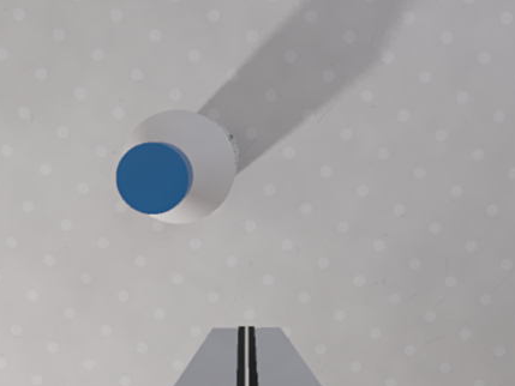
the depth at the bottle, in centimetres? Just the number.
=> 14.6
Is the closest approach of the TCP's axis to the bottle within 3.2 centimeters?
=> no
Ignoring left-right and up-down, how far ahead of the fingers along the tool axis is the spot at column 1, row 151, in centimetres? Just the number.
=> 22.9
